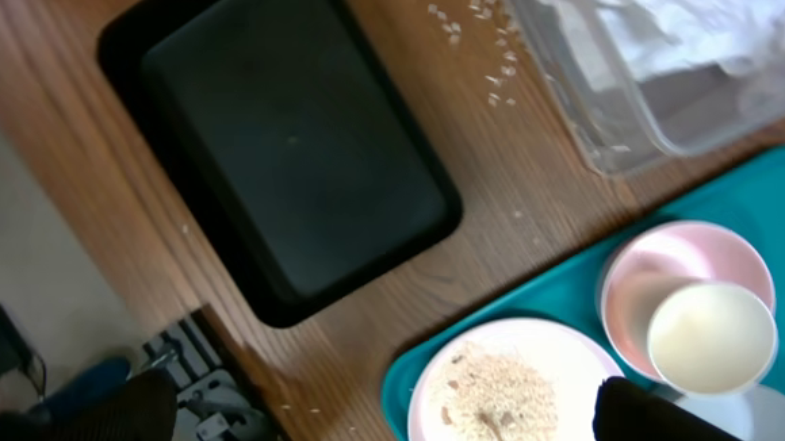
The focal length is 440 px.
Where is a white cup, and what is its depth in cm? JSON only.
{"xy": [712, 333], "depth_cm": 29.0}
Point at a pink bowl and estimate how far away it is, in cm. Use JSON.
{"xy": [685, 252], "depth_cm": 32.1}
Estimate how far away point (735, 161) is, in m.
0.35
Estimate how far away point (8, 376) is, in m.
1.38
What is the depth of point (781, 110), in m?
0.25
